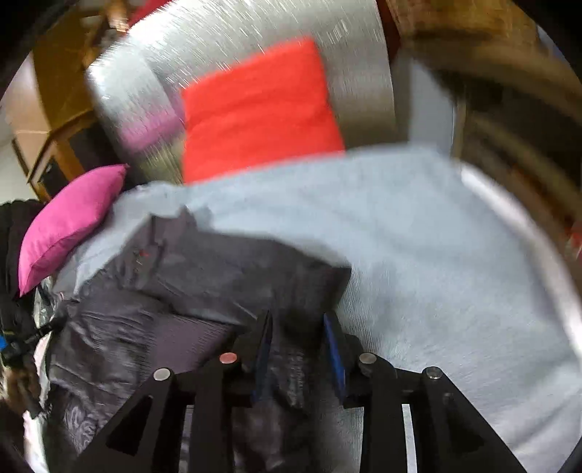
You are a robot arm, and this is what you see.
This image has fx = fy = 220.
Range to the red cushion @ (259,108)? The z-distance from the camera to the red cushion @ (259,108) is 387mm.
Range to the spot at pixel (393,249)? The z-distance from the camera to the spot at pixel (393,249) is 198mm.
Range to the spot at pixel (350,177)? The z-distance from the camera to the spot at pixel (350,177) is 291mm.
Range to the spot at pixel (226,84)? The z-distance from the camera to the spot at pixel (226,84) is 398mm.
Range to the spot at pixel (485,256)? The z-distance from the camera to the spot at pixel (485,256) is 158mm.
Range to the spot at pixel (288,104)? The z-distance from the camera to the spot at pixel (288,104) is 377mm.
